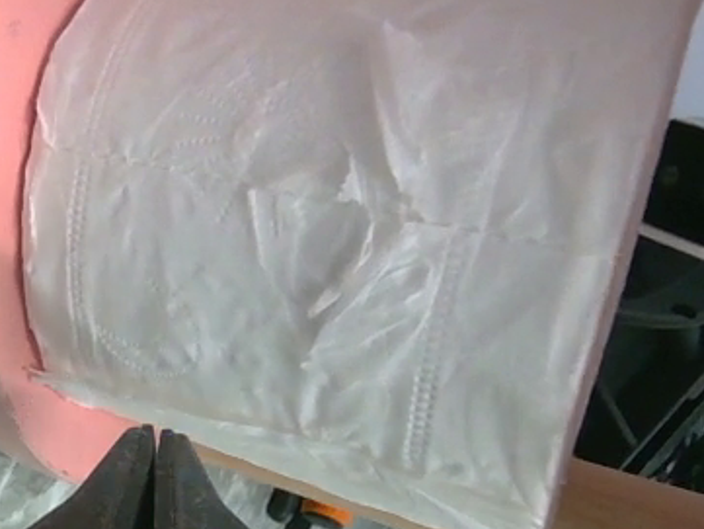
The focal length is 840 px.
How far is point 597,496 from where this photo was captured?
0.644ft

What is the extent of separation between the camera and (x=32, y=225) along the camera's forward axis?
0.501 feet

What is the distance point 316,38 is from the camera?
0.145 meters

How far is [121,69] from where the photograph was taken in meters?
0.151

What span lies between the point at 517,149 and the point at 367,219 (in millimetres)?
24

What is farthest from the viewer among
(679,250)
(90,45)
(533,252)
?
(679,250)

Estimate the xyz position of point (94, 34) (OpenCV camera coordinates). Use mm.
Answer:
(-48, -43, 154)

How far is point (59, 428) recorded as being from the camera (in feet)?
0.585

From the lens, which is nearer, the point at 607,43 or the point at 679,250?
the point at 607,43

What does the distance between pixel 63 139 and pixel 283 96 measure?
1.64 inches

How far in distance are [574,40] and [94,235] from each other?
0.085 meters

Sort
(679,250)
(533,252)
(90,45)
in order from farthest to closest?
(679,250) > (90,45) > (533,252)

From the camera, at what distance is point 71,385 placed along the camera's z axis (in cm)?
16.8

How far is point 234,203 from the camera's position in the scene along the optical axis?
0.470ft

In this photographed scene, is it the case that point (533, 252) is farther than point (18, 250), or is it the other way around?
point (18, 250)

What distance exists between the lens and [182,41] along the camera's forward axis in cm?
15.1

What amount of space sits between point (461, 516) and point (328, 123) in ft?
0.230

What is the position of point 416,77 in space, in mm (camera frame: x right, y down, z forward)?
(9, -29, 139)

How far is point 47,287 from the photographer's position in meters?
0.155

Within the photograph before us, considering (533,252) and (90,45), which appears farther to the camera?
(90,45)

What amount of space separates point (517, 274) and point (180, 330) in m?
0.058

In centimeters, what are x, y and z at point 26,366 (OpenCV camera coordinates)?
(-6.7, 2.1, 16.4)
